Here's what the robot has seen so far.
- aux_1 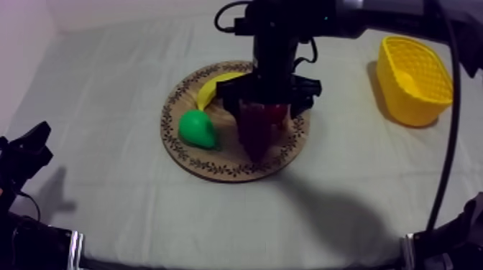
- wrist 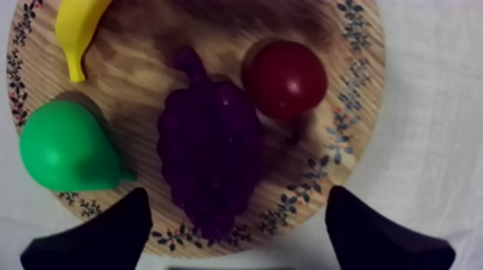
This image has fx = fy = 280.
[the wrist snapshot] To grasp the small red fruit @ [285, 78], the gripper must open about 44 mm.
